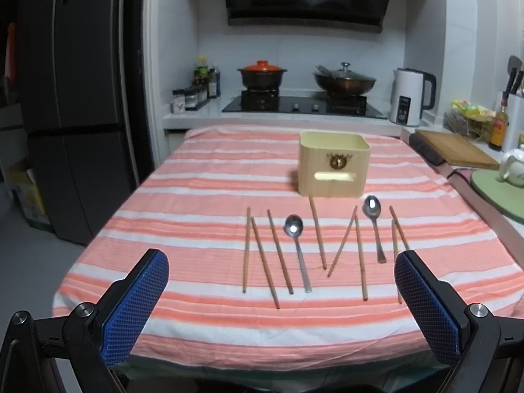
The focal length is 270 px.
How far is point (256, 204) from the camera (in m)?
0.60
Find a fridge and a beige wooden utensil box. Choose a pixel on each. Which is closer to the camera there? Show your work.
Fridge: at (69, 74), depth: about 93.8 cm
Beige wooden utensil box: at (334, 160), depth: about 59.1 cm
Comparison: 59.1 < 93.8
Closer to the camera: beige wooden utensil box
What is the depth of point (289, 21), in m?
1.41
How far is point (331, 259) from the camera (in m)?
0.44
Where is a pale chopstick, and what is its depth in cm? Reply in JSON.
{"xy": [276, 240], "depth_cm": 48.8}
